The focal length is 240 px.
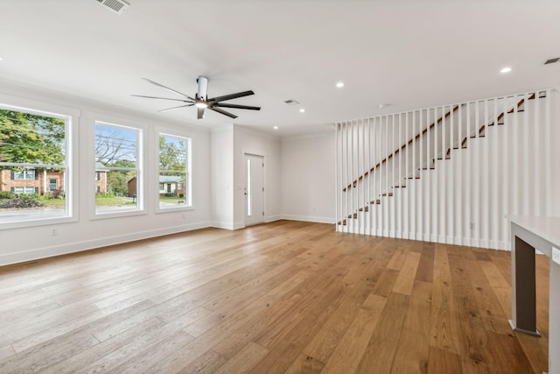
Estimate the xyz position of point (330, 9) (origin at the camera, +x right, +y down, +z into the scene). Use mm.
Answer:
(453, -1598, 2162)

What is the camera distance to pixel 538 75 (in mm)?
3541

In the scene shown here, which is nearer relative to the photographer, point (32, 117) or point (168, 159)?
point (32, 117)

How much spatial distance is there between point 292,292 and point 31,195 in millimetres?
4671

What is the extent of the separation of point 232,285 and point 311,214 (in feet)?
17.1

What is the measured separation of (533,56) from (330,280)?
378 cm

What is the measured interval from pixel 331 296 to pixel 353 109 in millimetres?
3954

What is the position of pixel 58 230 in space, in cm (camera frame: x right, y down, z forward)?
(-388, 76, 420)

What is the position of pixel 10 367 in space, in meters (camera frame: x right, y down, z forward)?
(-1.80, 1.20, 1.60)

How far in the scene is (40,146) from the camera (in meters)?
4.12

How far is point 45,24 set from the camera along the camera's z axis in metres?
2.36

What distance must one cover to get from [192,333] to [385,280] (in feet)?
7.56

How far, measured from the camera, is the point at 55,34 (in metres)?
2.53

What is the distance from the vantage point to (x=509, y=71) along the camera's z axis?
3389 millimetres

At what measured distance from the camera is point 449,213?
4855 millimetres

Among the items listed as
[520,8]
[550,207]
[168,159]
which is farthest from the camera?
[168,159]

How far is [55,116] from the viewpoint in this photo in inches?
167

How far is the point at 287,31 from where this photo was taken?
2.48 meters

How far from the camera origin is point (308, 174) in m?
7.91

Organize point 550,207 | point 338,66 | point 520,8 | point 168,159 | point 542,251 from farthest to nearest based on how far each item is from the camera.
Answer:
point 168,159 → point 550,207 → point 338,66 → point 520,8 → point 542,251

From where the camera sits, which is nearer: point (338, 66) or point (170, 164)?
point (338, 66)

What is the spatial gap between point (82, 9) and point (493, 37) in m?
4.10

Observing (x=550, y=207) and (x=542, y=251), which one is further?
(x=550, y=207)
